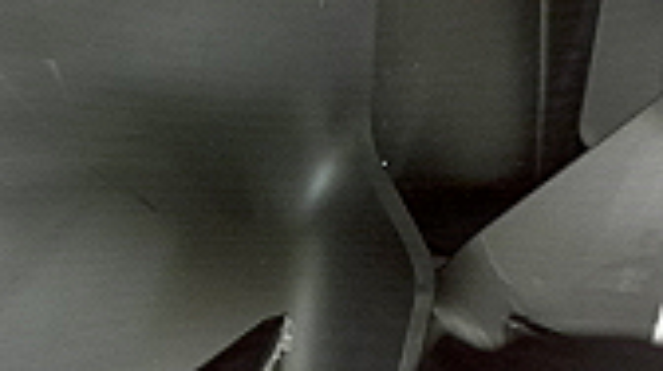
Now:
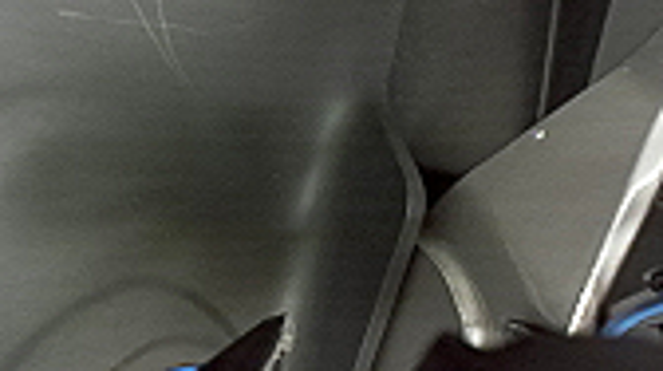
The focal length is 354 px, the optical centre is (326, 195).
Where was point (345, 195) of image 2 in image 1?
[343, 268]
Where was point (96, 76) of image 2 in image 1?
[27, 225]
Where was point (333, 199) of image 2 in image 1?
[331, 272]
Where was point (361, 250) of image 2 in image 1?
[370, 327]
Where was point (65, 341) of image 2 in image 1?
out of view
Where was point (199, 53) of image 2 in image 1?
[144, 160]
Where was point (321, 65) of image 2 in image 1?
[291, 128]
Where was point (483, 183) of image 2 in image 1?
[497, 245]
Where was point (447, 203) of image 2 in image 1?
[458, 264]
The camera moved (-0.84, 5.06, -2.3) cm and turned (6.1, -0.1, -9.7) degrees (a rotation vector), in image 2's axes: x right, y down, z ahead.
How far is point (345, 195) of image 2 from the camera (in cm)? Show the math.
Match in image 1: (343, 268)
Lens distortion: small
Without the rotation = (343, 268) rotated by (-6.1, 0.1, 9.7) degrees = (328, 310)
Shift in y = 310 - 195 = 115 px
Pixels from centre = 310 - 195 = 115 px
Depth = (focal length × move down - pixels from centre × move ahead) / shift = (354 × 5.06 - 115 × (-2.3)) / 115 = (1791.24 - (-264.5)) / 115 = 2055.74 / 115 = 17.9 cm
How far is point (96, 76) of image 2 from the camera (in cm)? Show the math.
Match in image 1: (27, 225)
Lens distortion: small
Without the rotation = (27, 225) rotated by (-6.1, 0.1, 9.7) degrees = (22, 212)
Shift in y = 212 - 76 = 136 px
Pixels from centre = 212 - 195 = 17 px
Depth = (focal length × move down - pixels from centre × move ahead) / shift = (354 × 5.06 - 17 × (-2.3)) / 136 = (1791.24 - (-39.1)) / 136 = 1830.34 / 136 = 13.5 cm
